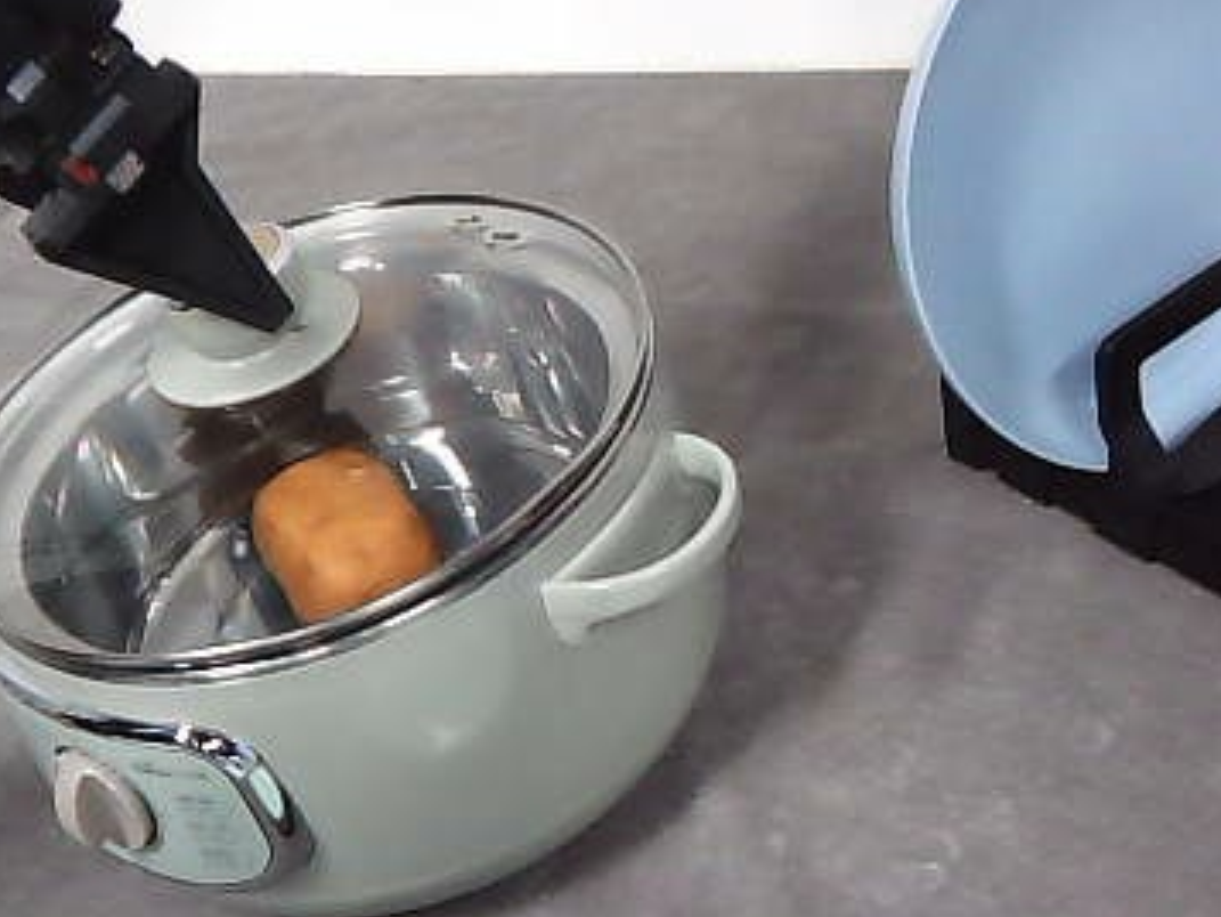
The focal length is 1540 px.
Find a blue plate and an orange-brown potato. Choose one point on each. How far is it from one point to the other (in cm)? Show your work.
Blue plate: at (1144, 76), depth ~ 53.7 cm
Orange-brown potato: at (343, 538), depth ~ 51.7 cm
Gap in the image plane ~ 31.8 cm
Depth gap = 53.7 - 51.7 = 2.0 cm
Distance = sqrt(gap in the image plane**2 + depth gap**2) = sqrt(31.8**2 + 2.0**2) = 31.9 cm
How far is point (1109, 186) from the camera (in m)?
0.543
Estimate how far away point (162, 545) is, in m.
0.577
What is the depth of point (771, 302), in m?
0.706
